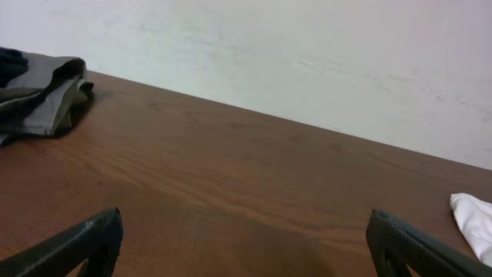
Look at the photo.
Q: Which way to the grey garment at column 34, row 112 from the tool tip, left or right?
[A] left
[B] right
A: A
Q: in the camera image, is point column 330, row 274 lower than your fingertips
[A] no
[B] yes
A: B
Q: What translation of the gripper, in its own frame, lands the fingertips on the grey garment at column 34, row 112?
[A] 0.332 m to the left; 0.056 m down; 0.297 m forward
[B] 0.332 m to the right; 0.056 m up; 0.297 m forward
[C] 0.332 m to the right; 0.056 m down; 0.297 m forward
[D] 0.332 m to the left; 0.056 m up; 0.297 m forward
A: A
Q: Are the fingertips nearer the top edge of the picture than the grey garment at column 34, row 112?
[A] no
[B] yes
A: A
